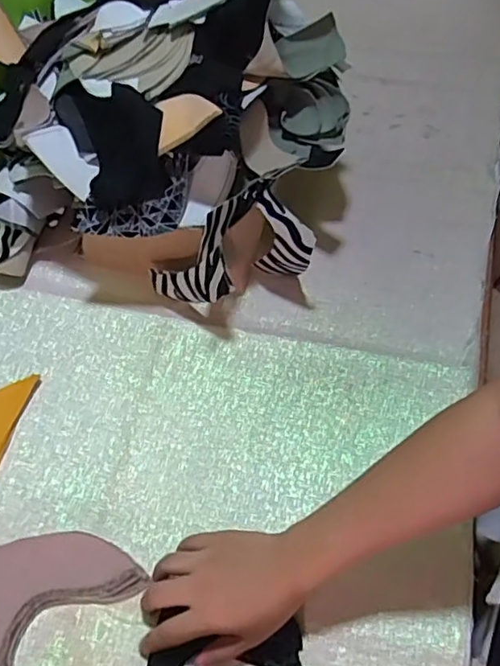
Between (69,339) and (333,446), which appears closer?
(333,446)

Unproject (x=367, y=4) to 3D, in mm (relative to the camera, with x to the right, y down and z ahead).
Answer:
(191, -534, 931)

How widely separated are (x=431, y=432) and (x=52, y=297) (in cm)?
45.3

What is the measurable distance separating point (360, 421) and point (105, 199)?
0.325 meters

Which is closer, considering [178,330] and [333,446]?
[333,446]

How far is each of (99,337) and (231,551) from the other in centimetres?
28.3

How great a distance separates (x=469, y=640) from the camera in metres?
0.492

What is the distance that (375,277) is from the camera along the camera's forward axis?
26.18 inches

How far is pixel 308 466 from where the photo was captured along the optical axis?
568mm

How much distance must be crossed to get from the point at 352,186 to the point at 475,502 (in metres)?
0.456

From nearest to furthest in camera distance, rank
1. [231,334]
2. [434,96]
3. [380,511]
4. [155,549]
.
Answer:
[380,511], [155,549], [231,334], [434,96]

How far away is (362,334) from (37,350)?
1.145 feet

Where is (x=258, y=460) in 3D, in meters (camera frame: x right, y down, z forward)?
(0.009, 0.119, 0.577)

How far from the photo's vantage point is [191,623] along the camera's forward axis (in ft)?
1.544

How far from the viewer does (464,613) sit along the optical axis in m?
0.499

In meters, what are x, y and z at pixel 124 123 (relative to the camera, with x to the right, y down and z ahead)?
(-0.118, -0.197, 0.551)

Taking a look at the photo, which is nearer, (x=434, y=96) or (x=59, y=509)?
(x=59, y=509)

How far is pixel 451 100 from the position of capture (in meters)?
0.780

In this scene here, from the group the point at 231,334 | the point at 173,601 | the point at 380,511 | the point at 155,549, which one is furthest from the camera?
the point at 231,334

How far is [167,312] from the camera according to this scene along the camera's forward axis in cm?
65.8

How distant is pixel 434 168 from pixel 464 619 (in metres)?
0.496

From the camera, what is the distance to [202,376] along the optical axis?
2.039ft

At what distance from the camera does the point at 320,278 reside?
66.3cm
